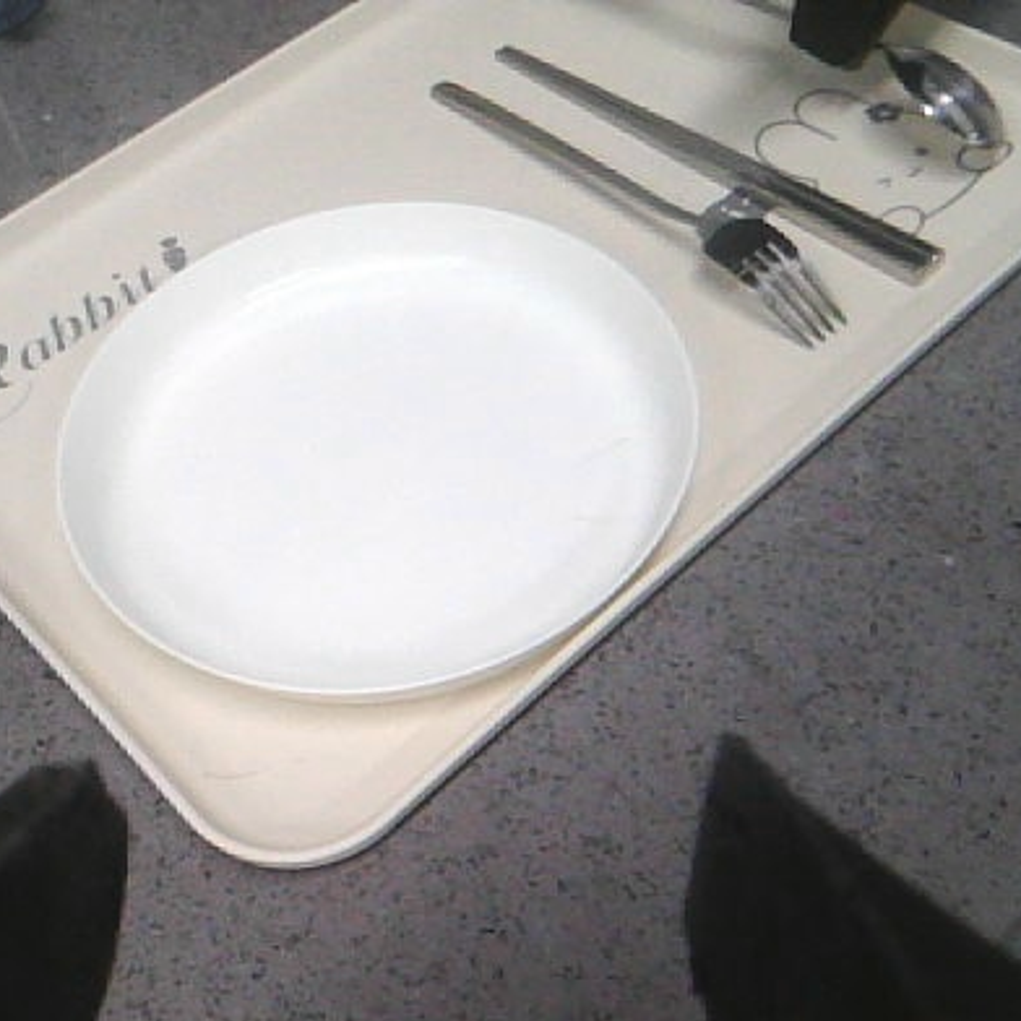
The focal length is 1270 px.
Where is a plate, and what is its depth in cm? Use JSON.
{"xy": [384, 444], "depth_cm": 38.0}
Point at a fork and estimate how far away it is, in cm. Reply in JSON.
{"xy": [735, 235], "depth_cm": 39.5}
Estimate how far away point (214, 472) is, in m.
0.381
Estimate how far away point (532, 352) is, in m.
0.392
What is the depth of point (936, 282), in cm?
39.5
